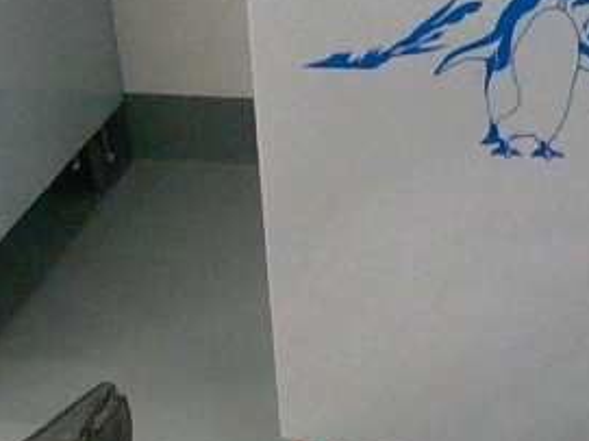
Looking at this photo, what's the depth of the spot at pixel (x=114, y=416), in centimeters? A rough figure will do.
10 cm.
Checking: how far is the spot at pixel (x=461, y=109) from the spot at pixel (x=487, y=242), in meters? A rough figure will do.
0.09 m.
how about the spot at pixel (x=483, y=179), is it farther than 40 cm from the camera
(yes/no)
Yes.
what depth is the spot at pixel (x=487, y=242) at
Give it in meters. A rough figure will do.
0.56 m.
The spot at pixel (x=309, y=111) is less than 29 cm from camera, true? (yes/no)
No.
